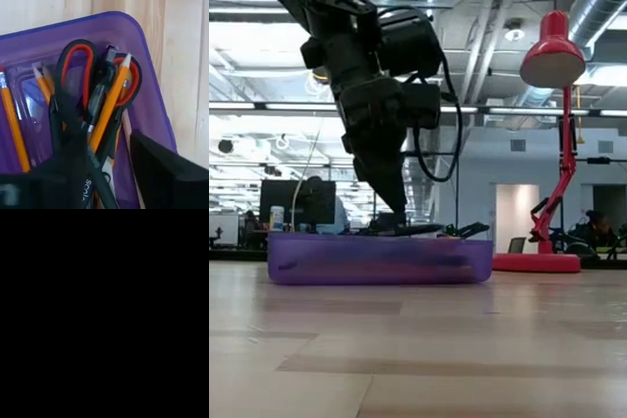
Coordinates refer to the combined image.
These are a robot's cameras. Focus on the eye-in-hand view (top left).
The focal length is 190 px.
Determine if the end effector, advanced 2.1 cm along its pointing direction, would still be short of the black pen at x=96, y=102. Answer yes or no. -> yes
